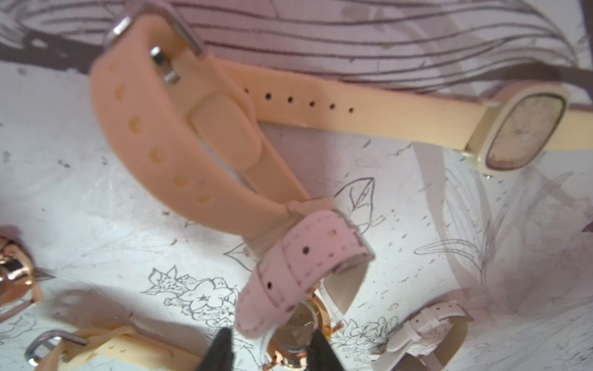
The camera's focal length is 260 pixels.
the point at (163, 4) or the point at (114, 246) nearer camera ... the point at (163, 4)
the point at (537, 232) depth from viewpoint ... 6.5 in
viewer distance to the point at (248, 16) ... 2.7 in
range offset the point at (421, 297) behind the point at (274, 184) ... 3.1 in
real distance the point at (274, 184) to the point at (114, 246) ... 2.4 in
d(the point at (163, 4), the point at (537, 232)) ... 8.2 in
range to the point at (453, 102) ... 3.9 in
